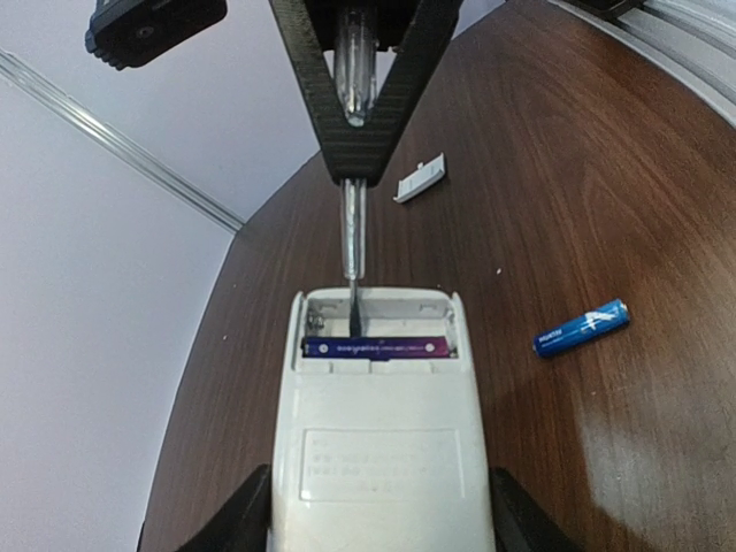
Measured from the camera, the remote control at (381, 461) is 8.5 centimetres away.
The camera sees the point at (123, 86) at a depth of 57.5 centimetres.
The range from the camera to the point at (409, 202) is 31.3 centimetres.
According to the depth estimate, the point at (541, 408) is 14.7 centimetres from the camera.
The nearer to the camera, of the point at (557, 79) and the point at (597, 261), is the point at (597, 261).
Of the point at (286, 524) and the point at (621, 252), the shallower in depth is the point at (286, 524).
